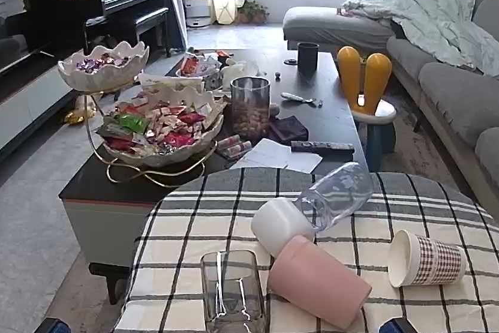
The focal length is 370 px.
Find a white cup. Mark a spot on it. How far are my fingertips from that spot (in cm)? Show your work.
Where the fingertips would meet: at (223, 312), depth ≈ 13.1 cm
White cup: at (277, 222), depth ≈ 46.4 cm
Ahead = object depth - fingertip depth = 46.4 - 13.1 = 33.3 cm
Right of the fingertips ≈ 6.7 cm
Down from the fingertips ≈ -2.7 cm
Straight-line distance = √(ahead² + right² + down²) = √(33.3² + 6.7² + (-2.7)²) = 34.1 cm
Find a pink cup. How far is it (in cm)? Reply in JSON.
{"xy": [307, 276], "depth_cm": 38.7}
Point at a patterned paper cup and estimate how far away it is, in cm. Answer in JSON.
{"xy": [417, 260], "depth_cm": 39.6}
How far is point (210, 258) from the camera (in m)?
0.426
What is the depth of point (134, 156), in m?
0.719
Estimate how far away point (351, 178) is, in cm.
51.2
